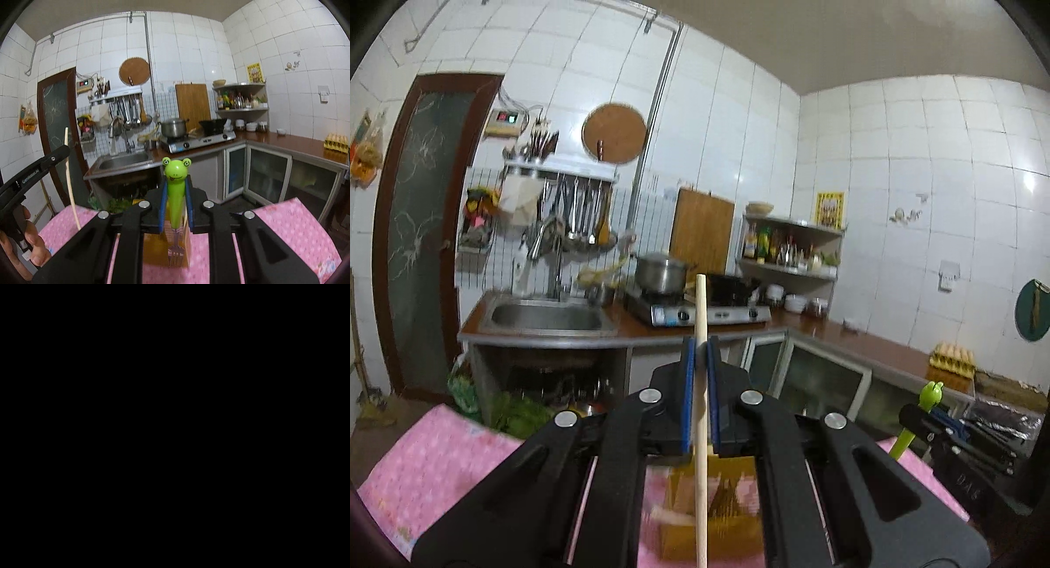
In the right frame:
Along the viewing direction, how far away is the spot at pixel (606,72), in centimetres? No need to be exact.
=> 115
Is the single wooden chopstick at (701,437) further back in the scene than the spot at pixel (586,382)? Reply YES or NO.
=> NO
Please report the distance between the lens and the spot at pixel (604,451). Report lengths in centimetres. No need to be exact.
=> 6
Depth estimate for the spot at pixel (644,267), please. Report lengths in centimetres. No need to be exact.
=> 121
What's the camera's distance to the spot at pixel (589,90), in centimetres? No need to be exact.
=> 114
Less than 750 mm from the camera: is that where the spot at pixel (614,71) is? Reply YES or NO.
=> NO
